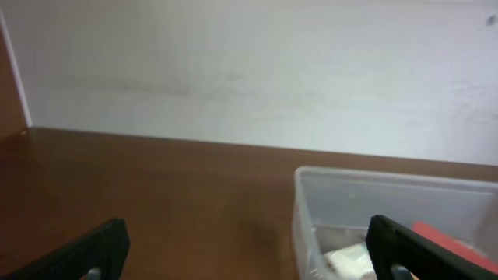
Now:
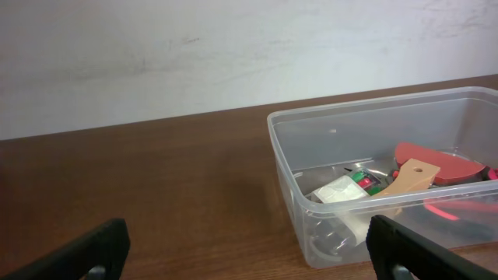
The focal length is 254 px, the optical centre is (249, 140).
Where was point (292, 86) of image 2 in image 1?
[319, 137]
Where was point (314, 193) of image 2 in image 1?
[327, 256]
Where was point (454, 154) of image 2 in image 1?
[470, 246]
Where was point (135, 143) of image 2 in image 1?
[162, 159]
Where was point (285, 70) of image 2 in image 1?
[315, 121]
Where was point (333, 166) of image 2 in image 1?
[347, 230]
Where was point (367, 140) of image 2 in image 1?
[385, 211]
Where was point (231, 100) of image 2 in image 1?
[258, 138]
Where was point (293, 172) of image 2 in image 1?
[308, 226]
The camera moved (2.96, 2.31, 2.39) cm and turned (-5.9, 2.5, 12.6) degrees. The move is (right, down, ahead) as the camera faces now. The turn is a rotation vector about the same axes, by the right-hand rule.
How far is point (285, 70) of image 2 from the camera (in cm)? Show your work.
In image 1: (315, 121)
Lens distortion: small
With the camera's turn undone = (315, 121) rotated by (5.9, -2.5, -12.6) degrees = (296, 82)
Shift in y = 82 - 70 = 12 px
Pixels from centre = 82 - 140 = -58 px
Depth = (focal length × move down - pixels from centre × move ahead) / shift = (254 × 2.31 - (-58) × 2.39) / 12 = (586.74 - (-138.62)) / 12 = 725.36 / 12 = 60.4 cm
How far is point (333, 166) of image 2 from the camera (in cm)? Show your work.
In image 1: (347, 230)
Lens distortion: small
With the camera's turn undone = (347, 230) rotated by (5.9, -2.5, -12.6) degrees = (346, 179)
Shift in x = 346 - 333 = 13 px
Pixels from centre = 346 - 249 = 97 px
Depth = (focal length × move right - pixels from centre × move ahead) / shift = (254 × 2.96 - 97 × 2.39) / 13 = (751.84 - 231.83) / 13 = 520.01 / 13 = 40.0 cm
